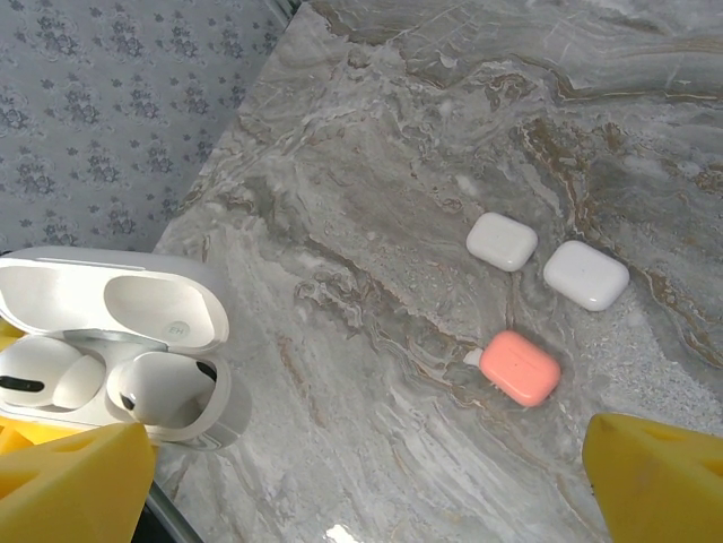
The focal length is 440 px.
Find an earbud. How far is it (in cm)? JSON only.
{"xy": [46, 372], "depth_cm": 9.7}
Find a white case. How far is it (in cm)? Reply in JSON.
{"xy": [147, 299], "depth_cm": 10.0}
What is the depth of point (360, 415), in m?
0.416
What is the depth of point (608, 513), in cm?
8.7
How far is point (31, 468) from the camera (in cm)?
7.1
